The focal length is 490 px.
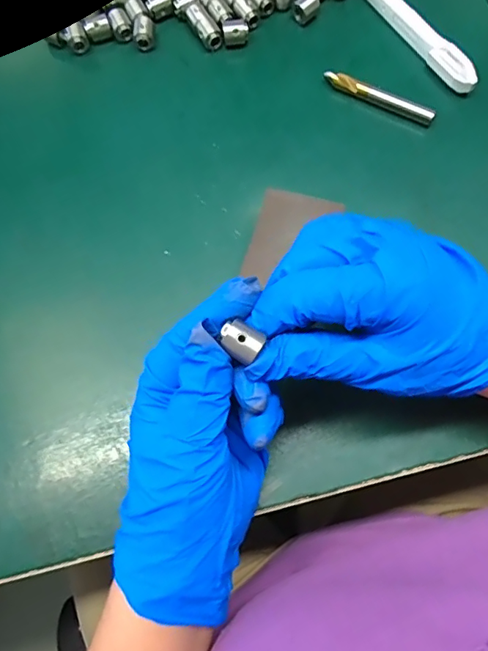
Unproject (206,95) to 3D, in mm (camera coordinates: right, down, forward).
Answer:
(-27, -167, 358)

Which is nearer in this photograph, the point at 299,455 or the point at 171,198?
the point at 299,455

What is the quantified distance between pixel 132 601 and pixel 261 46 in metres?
0.37

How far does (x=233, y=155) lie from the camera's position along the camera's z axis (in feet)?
1.12

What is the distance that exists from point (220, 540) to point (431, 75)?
1.114 feet

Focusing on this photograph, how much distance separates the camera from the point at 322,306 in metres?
0.20

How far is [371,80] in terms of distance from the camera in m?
0.36

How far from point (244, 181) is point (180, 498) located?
21.6cm

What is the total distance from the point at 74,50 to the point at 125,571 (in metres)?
0.35

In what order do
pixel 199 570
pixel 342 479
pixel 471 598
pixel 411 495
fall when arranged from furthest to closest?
pixel 411 495, pixel 342 479, pixel 199 570, pixel 471 598

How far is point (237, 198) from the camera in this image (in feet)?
1.09

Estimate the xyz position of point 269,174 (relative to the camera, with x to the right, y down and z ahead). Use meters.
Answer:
(0.017, -0.103, 0.337)

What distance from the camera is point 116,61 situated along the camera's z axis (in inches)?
14.51

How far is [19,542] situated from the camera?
26.7cm

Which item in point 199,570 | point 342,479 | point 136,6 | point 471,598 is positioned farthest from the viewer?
point 136,6

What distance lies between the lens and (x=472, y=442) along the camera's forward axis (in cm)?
27.8

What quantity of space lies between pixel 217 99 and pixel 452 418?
0.882 feet

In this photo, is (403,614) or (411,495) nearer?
(403,614)

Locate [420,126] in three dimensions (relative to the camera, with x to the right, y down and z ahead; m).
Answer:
(0.123, -0.138, 0.341)

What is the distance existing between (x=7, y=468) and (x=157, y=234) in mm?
167

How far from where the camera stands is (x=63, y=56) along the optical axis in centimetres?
37.0

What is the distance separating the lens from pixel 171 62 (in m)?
0.37

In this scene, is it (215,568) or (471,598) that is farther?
(215,568)
